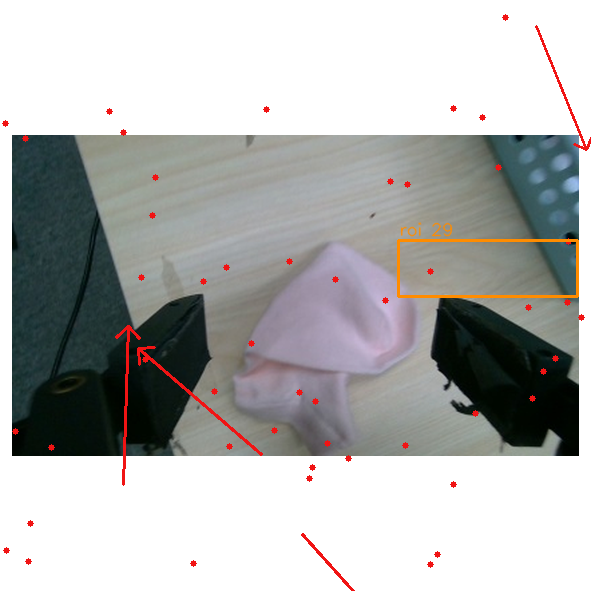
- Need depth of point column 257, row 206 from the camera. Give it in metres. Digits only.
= 0.197
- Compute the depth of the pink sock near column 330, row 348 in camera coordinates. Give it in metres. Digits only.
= 0.179
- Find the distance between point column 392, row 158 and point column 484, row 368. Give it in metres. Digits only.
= 0.181
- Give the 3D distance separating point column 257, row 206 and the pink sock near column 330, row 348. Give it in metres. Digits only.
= 0.106
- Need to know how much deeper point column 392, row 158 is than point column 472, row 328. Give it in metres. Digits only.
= 0.131
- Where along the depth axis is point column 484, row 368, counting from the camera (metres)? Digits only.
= 0.071
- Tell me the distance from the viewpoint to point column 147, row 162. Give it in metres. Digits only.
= 0.196
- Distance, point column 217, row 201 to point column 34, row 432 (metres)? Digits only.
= 0.170
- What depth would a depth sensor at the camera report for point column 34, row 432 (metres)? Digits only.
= 0.050
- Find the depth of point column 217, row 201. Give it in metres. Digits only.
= 0.196
